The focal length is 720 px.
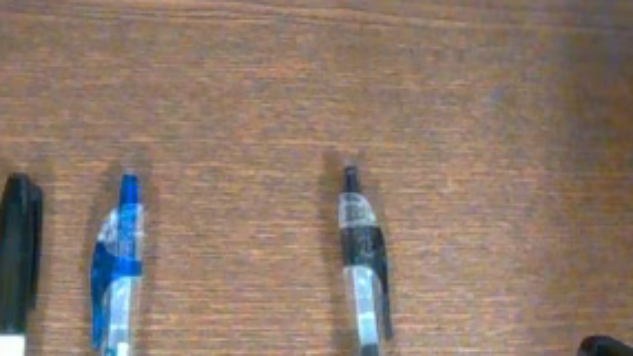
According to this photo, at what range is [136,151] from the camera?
0.788 ft

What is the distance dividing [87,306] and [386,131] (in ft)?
0.38

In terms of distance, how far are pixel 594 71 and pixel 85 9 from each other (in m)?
0.19

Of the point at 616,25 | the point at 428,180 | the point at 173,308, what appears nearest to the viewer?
the point at 173,308

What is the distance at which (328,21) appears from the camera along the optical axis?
260 mm

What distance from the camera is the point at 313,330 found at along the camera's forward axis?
238 mm

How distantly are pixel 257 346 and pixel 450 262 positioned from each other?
0.07 meters

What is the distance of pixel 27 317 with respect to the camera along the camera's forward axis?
224 mm

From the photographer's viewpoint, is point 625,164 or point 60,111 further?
point 625,164

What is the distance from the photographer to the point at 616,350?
3.64 inches

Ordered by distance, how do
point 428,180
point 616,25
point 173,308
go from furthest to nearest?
1. point 616,25
2. point 428,180
3. point 173,308

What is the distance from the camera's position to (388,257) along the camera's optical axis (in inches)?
9.69

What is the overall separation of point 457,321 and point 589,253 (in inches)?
2.07

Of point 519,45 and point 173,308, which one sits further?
point 519,45

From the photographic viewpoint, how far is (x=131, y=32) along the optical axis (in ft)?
0.81

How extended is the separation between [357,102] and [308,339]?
0.08 metres

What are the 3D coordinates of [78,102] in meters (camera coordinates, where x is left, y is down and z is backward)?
(0.083, -0.026, -0.240)

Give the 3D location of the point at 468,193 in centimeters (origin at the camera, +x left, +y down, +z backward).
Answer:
(-5.1, 0.5, -25.5)

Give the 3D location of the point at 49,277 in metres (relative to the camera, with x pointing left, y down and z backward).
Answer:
(0.087, 0.032, -0.228)

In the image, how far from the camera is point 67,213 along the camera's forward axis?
0.23 m

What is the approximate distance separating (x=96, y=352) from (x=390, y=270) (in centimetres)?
9.9

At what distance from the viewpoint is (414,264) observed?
248 millimetres
